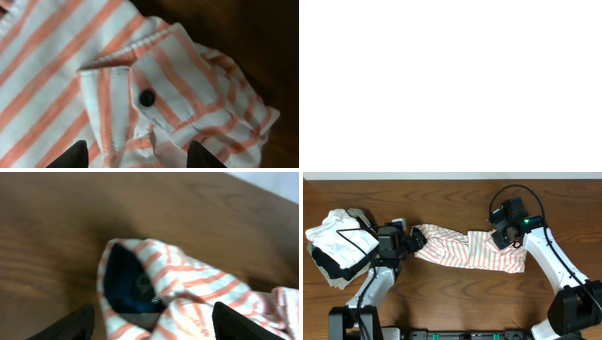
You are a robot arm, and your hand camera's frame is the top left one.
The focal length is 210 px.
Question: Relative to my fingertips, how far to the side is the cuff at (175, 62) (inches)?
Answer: Roughly 1.1 inches to the right.

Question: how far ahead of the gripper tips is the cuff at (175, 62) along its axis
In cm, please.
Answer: Around 8.3 centimeters to go.

